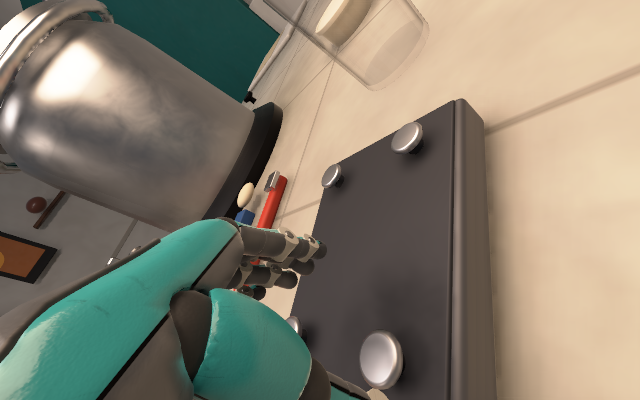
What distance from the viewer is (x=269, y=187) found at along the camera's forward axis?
40.4 centimetres

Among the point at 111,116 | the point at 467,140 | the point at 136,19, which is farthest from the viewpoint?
the point at 136,19

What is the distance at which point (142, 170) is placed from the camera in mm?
528

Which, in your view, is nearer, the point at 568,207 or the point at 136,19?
the point at 568,207

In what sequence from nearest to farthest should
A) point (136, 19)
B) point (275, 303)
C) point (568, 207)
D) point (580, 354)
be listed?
1. point (580, 354)
2. point (568, 207)
3. point (275, 303)
4. point (136, 19)

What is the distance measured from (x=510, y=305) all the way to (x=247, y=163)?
518mm

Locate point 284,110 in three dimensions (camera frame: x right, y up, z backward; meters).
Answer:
(-0.087, 0.220, -0.683)

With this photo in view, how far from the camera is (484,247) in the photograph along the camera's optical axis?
0.134 m

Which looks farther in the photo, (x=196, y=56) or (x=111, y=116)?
(x=196, y=56)

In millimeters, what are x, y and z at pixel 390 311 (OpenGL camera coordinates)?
(34, -54, -134)

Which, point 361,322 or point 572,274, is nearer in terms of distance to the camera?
point 572,274

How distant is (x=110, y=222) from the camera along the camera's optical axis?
3992mm

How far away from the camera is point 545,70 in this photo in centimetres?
16.3

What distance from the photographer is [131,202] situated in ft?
1.856

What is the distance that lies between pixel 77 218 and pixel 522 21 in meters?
4.996

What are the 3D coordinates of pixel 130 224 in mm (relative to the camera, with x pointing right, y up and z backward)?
(-2772, -358, -4060)

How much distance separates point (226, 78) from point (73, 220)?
3.165m

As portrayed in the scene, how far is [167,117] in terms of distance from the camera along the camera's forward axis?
20.86 inches

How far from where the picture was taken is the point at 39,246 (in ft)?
11.283

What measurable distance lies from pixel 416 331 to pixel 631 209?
3.73 inches

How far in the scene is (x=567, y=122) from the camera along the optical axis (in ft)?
0.457

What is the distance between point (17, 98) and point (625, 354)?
725 millimetres

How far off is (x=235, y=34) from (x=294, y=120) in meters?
1.867
